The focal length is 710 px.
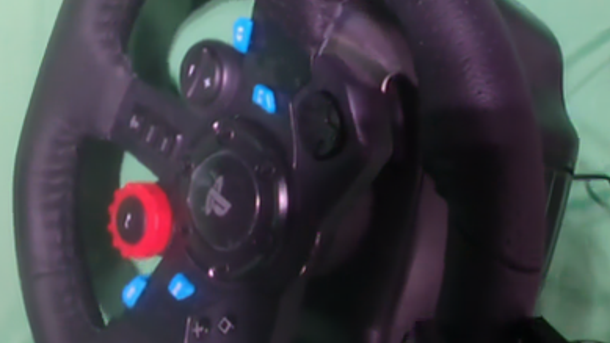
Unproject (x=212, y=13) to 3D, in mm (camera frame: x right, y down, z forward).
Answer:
(-56, -96, 436)

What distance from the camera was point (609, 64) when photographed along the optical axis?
47.3 cm

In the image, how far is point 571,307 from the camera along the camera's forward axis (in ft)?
1.66

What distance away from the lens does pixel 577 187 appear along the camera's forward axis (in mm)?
488

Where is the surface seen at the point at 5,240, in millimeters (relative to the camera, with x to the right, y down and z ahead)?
(-183, 42, 455)

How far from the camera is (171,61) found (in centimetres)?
43.9

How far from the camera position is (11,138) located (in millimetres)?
444

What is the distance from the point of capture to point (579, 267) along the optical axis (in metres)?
0.50

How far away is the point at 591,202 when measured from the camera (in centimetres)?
49.1

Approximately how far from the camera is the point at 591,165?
485 mm

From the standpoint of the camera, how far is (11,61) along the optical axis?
43.6cm
